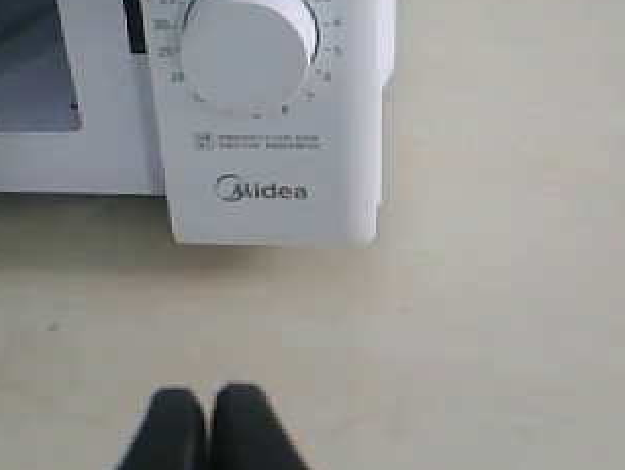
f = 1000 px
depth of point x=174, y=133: 36.5 centimetres.
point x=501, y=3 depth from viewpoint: 59.4 centimetres.
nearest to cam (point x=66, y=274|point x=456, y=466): Point x=456, y=466.
